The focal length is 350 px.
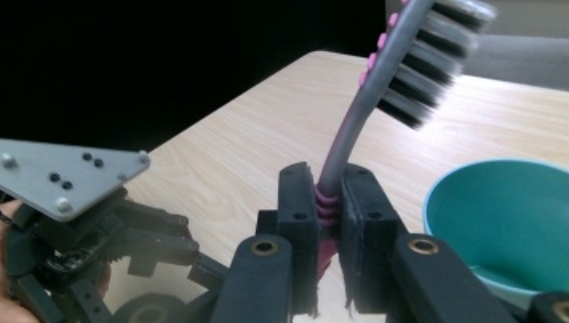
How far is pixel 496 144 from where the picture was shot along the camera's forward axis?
1.142 ft

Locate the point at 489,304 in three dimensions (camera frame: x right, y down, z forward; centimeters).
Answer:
(3.3, 2.3, 5.3)

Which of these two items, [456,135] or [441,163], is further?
[456,135]

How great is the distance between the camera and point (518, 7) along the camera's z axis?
1270 mm

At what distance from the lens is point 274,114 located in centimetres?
53.2

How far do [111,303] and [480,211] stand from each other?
1.104 ft

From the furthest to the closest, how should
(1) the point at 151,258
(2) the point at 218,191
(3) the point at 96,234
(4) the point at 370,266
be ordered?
(2) the point at 218,191 > (1) the point at 151,258 > (3) the point at 96,234 > (4) the point at 370,266

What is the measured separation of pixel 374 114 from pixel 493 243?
25.7 centimetres

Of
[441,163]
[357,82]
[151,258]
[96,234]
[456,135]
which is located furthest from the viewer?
[357,82]

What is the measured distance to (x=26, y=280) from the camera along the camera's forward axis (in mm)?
184

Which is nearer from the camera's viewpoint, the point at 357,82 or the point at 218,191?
the point at 218,191

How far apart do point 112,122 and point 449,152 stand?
0.90m

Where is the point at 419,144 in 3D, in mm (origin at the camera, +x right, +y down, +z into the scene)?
(150, -19, 383)

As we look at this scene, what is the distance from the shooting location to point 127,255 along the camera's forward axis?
0.745 ft

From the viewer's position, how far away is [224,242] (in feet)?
1.16

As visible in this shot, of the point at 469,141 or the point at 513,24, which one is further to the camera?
the point at 513,24

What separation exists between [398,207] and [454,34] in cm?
26.5

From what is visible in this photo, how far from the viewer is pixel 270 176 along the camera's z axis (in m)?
0.41

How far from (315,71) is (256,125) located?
16.5 cm

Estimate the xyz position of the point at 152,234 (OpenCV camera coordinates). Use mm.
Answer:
(-90, 50, 237)

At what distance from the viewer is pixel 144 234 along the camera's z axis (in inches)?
9.18

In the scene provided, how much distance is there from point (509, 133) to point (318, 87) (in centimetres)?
28.3

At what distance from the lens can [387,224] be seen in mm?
76
